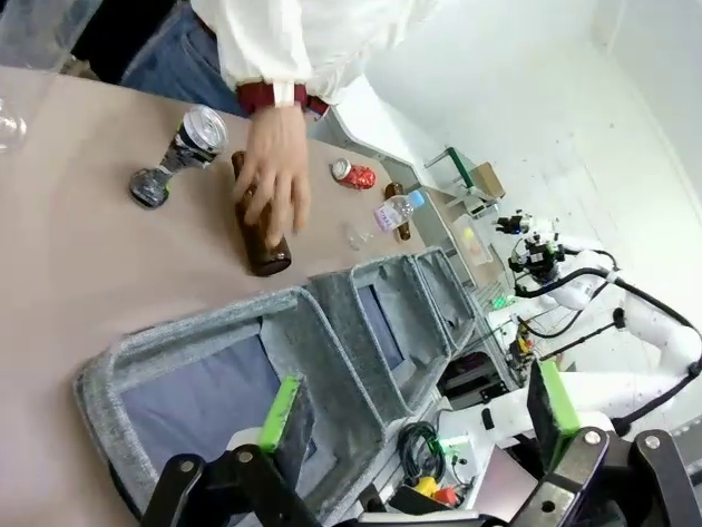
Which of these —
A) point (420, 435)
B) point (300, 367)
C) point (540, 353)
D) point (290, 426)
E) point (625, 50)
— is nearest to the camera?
point (290, 426)

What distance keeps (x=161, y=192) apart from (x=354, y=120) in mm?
932

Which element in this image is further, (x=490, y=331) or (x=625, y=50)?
(x=625, y=50)

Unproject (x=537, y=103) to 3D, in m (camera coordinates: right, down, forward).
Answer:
(1.541, -1.332, 2.916)

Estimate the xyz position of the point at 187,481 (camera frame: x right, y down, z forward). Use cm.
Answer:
(-4.1, 5.5, 8.5)

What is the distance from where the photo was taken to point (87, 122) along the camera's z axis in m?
0.40

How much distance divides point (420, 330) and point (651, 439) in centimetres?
69.8

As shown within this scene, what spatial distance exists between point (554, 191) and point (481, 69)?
1.11 m

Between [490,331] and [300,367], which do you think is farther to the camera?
[490,331]

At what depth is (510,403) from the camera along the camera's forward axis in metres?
0.90

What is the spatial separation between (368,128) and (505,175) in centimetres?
214.6

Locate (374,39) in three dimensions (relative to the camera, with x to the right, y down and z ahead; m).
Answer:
(0.046, -0.428, 0.690)

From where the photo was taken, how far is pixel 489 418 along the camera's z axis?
91.3 centimetres

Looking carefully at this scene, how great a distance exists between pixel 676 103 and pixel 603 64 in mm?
720

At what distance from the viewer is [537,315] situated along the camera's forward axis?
200.6cm

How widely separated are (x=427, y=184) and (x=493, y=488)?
1457 millimetres

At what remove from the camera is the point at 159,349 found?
0.33 meters

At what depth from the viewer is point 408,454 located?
833 millimetres

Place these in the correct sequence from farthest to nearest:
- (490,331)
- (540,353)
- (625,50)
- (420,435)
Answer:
(625,50)
(540,353)
(490,331)
(420,435)

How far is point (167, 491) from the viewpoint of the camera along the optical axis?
3.22 inches

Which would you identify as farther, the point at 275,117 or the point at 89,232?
the point at 275,117

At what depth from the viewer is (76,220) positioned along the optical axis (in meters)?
0.35

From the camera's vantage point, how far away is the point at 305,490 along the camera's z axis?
16.09 inches
